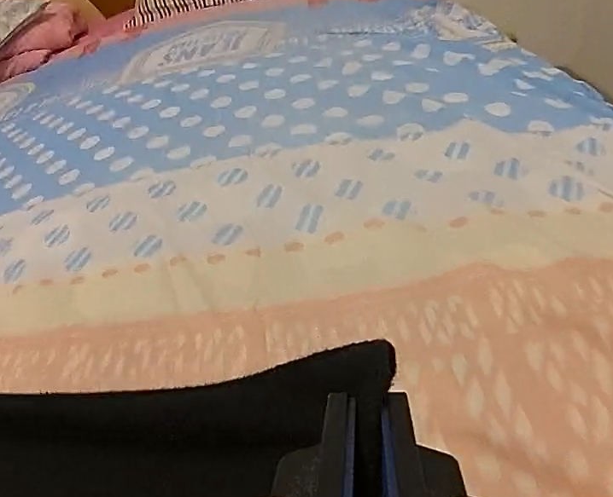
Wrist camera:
What distance separates the bed seen at (525, 281) from the camera? 317 millimetres
depth from camera for the surface at (480, 209) 397 millimetres
Depth estimate for the surface at (552, 428), please. 223 millimetres
Identify the one closer to the camera: the surface at (422, 161) or the surface at (188, 8). the surface at (422, 161)
closer one? the surface at (504, 174) / the surface at (18, 356) the surface at (18, 356)
